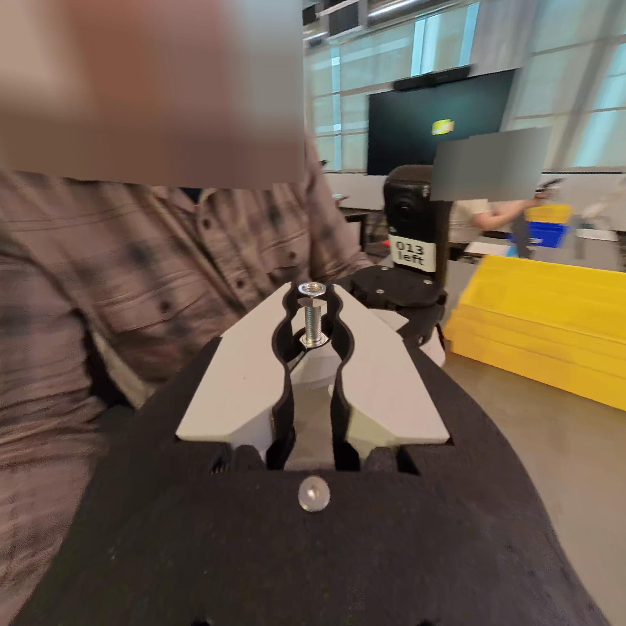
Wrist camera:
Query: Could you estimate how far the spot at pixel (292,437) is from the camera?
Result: ~33.0 cm.
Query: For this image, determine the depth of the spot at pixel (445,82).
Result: ~288.0 cm.
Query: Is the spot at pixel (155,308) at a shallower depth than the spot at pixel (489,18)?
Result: Yes.
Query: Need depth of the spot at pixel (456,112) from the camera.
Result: ~294.5 cm.
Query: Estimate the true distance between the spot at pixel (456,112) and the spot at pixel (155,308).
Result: ~389.5 cm.
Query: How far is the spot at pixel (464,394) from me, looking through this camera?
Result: ~7.5 cm.
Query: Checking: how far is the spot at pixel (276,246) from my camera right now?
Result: ~41.8 cm.
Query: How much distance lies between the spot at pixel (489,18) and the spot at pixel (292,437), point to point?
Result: ~543.6 cm.
